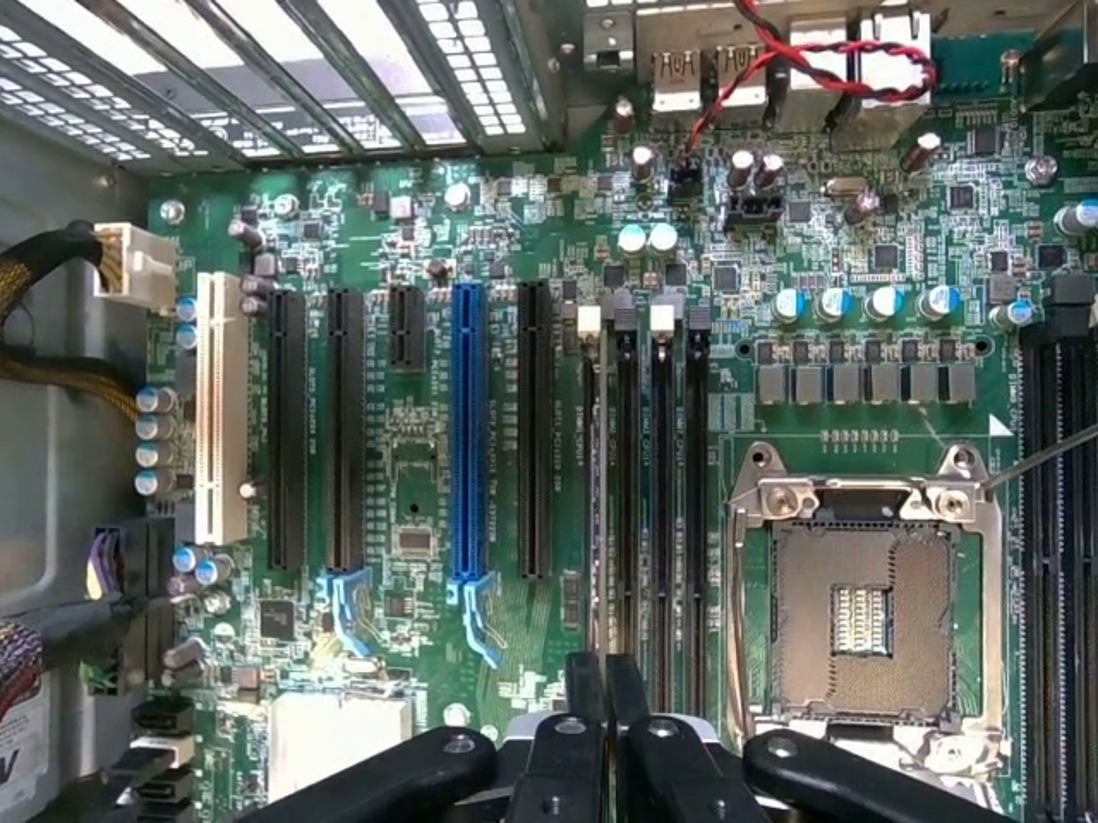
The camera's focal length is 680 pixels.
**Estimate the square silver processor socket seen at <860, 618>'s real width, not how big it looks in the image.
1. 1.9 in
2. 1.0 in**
1. 1.9 in

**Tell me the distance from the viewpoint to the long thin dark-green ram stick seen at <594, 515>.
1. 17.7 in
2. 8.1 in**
2. 8.1 in

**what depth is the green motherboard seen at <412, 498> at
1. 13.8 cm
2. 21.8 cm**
2. 21.8 cm

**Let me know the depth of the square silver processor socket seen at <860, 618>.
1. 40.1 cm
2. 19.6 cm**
2. 19.6 cm

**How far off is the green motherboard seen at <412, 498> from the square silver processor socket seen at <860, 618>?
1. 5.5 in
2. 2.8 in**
1. 5.5 in

